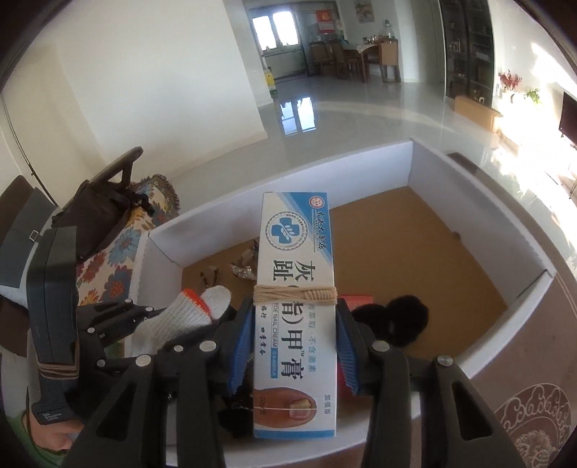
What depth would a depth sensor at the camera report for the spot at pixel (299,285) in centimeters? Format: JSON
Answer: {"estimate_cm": 12.0}
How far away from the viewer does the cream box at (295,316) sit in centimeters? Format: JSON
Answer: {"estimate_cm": 11.2}
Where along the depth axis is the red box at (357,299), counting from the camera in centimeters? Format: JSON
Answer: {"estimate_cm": 24.9}
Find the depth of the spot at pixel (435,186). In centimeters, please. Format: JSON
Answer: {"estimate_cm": 29.5}
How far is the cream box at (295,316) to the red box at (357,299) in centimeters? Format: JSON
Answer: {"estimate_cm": 15.9}
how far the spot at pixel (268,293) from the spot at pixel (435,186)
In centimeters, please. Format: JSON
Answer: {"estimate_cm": 32.6}
